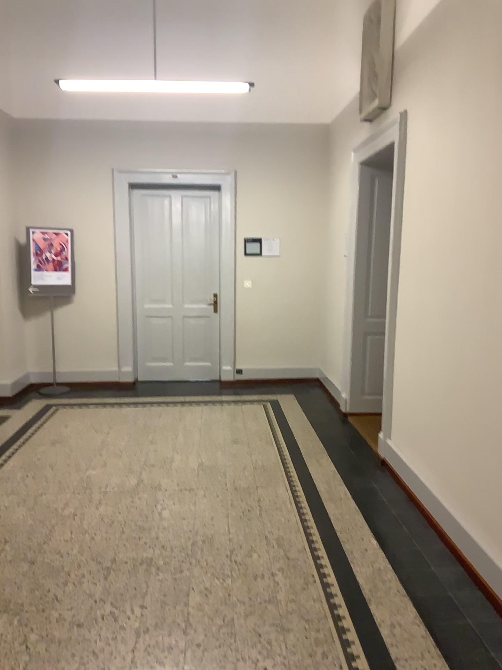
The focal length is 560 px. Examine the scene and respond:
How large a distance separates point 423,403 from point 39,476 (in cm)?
263

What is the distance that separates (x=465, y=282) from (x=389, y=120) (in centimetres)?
172

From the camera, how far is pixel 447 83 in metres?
3.09

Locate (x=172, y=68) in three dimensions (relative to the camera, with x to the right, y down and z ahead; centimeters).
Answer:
(-58, -195, 417)

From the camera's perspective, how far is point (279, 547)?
2941 mm

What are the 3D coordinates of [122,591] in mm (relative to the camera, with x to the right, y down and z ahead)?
(-583, 1210, 2551)

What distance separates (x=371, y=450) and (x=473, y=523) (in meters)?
1.69

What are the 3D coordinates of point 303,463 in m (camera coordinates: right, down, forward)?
(0.39, 1.00, 4.09)

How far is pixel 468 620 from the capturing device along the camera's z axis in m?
2.37

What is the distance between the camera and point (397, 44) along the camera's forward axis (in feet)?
12.7

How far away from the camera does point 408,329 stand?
3.73 m

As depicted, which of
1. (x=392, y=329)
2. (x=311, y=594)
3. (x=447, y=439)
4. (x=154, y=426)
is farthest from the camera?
(x=154, y=426)

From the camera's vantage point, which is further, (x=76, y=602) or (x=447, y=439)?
(x=447, y=439)

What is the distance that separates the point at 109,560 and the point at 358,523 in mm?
1386

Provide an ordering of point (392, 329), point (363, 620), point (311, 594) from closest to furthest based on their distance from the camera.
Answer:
point (363, 620) < point (311, 594) < point (392, 329)

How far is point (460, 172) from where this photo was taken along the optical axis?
115 inches

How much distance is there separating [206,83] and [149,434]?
296 centimetres

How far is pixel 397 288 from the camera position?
148 inches

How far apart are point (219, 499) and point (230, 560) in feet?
2.26

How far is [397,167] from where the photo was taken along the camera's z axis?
3832 mm

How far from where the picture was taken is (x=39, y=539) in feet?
9.91

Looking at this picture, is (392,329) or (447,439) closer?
(447,439)

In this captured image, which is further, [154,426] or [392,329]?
[154,426]
